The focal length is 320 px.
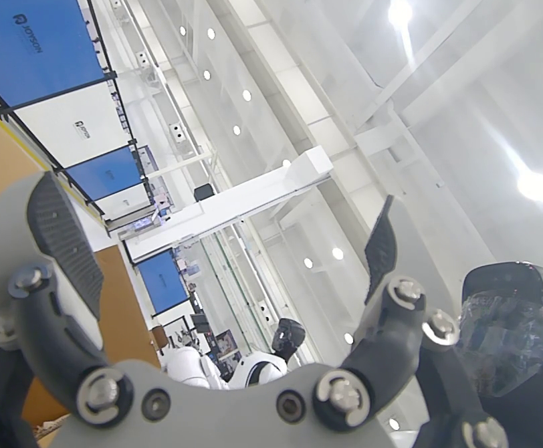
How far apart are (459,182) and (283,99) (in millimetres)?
3548

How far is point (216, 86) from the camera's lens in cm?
819.9

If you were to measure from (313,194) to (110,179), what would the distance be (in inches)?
170.52

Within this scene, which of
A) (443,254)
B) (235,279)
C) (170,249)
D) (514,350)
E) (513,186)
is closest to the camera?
(514,350)

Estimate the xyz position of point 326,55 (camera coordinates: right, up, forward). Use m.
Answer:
(1.039, 3.082, 5.720)

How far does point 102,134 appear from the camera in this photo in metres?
3.521

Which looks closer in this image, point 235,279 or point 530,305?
point 530,305

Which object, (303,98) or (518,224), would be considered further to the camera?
(303,98)

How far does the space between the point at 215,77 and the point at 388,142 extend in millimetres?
4860

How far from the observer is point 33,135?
2.991m

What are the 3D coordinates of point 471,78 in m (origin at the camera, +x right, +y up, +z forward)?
(2.680, 1.938, 4.359)

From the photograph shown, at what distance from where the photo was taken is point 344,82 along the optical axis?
5735mm

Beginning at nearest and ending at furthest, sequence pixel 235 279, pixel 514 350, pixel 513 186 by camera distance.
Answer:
1. pixel 514 350
2. pixel 513 186
3. pixel 235 279

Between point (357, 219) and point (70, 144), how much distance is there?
5.195 m

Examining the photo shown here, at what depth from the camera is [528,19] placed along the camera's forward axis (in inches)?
140.52

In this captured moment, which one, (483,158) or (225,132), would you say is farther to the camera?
(225,132)

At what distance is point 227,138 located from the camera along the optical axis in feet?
27.921

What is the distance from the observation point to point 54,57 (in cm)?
232.2

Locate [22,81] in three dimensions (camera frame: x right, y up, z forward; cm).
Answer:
(-219.4, 124.5, 236.5)

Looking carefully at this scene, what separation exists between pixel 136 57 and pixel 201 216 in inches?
177.85

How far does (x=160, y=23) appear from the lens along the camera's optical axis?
25.754ft

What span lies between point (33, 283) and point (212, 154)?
854.6 centimetres

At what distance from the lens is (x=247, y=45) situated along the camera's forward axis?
6.705 metres
